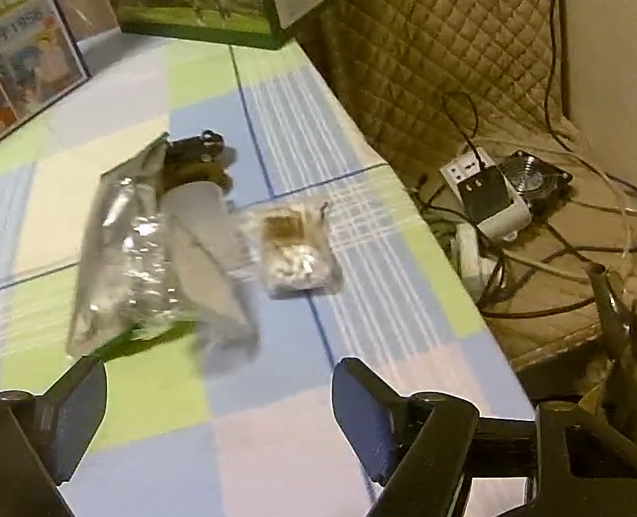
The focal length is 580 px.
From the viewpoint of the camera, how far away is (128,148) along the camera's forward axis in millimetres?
534

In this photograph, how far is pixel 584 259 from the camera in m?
0.750

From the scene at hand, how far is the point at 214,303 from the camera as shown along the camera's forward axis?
1.074 feet

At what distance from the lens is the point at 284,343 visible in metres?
0.355

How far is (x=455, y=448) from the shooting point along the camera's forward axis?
82 millimetres

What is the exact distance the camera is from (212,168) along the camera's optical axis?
0.466 meters

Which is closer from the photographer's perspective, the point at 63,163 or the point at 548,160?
the point at 63,163

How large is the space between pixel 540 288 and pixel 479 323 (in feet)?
1.435

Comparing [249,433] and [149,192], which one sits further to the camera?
[149,192]

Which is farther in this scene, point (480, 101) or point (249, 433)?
point (480, 101)

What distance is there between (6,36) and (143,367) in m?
0.433

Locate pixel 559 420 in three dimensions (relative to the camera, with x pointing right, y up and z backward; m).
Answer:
(0.039, -0.026, -0.086)

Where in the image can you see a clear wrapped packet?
(294, 249)

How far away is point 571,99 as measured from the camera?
3.062 feet

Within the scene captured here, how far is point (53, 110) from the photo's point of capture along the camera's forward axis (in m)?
0.622

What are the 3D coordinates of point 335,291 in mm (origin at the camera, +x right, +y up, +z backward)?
(11, -21, -377)

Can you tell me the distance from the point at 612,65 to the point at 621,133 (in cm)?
10.8

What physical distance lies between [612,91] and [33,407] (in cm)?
92.8
